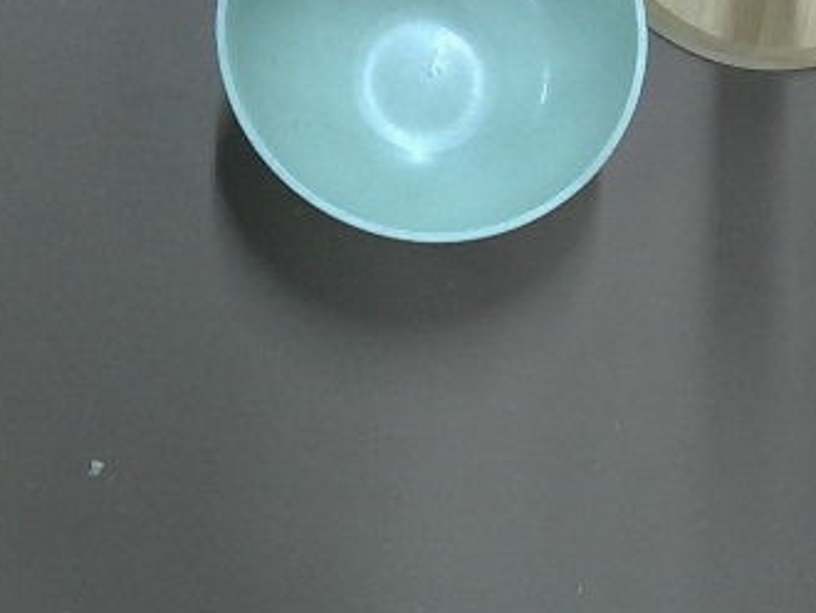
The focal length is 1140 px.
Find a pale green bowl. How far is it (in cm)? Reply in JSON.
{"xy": [433, 16], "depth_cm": 40.5}
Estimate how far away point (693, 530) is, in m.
0.404
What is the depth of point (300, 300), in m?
0.398
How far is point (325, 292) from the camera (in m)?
0.399
